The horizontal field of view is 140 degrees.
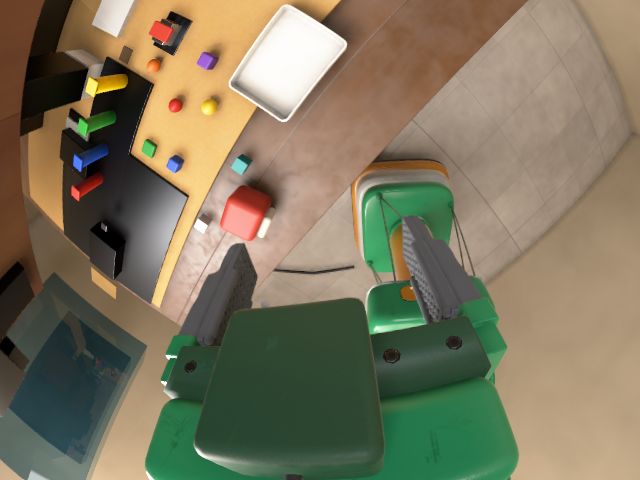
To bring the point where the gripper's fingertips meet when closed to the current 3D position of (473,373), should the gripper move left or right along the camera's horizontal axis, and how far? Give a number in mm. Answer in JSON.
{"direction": "right", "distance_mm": 36}

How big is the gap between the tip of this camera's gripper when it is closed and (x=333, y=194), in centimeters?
30.1

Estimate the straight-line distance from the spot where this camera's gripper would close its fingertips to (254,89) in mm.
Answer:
314

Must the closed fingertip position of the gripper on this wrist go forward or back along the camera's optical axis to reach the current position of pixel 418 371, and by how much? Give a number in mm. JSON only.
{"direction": "back", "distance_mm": 101}

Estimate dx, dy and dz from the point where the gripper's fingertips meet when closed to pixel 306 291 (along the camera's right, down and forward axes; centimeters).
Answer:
(-9.1, 33.1, 152.8)

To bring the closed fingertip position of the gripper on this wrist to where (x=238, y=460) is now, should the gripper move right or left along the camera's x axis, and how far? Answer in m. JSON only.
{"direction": "left", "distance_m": 0.016}

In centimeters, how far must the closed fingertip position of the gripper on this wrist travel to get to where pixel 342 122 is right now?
28.8

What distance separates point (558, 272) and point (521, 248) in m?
0.324

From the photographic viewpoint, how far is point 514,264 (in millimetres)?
1366

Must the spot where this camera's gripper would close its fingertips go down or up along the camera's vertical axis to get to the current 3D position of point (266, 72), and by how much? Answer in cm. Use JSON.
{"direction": "up", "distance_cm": 25.3}

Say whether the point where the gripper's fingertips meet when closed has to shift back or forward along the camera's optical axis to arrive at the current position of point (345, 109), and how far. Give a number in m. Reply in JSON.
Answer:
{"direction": "forward", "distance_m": 0.205}

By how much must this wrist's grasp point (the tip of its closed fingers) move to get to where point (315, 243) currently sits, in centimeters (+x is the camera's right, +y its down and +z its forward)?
(-2.8, 1.4, 130.6)

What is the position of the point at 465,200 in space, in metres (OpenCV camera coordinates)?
(0.763, -0.207, 1.218)

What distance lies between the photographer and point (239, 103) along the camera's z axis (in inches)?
14.11

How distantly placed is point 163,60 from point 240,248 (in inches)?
16.23

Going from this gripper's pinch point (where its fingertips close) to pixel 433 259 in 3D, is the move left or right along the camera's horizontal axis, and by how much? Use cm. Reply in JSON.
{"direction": "right", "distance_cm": 4.7}

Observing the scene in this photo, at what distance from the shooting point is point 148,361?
4.341ft

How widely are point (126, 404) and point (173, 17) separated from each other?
180.0 cm

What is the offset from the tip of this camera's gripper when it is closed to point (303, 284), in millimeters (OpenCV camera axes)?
(-108, 279, 1494)

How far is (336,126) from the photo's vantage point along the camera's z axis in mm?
380
